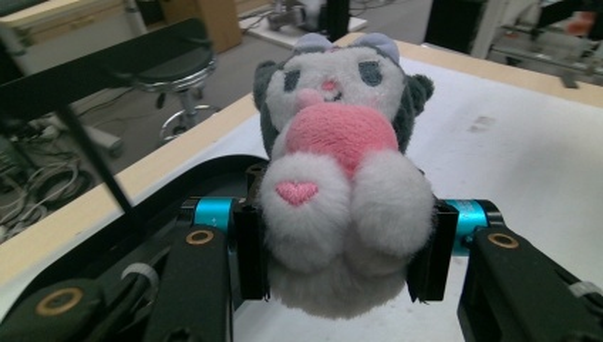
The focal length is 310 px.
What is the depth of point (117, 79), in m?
0.224
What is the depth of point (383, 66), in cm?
9.0
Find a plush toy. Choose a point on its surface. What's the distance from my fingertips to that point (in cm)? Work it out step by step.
Where the fingertips would meet: pixel (329, 188), depth ≈ 11.2 cm
Plush toy: pixel (346, 197), depth ≈ 7.0 cm
Forward = object depth − fingertip depth = 7.0 − 11.2 = -4.2 cm
Right of the fingertips ≈ 0.0 cm
Down from the fingertips ≈ 0.0 cm
Straight-line distance = √(forward² + right² + down²) = √((-4.2)² + 0.0² + 0.0²) = 4.2 cm
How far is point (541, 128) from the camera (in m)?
0.435
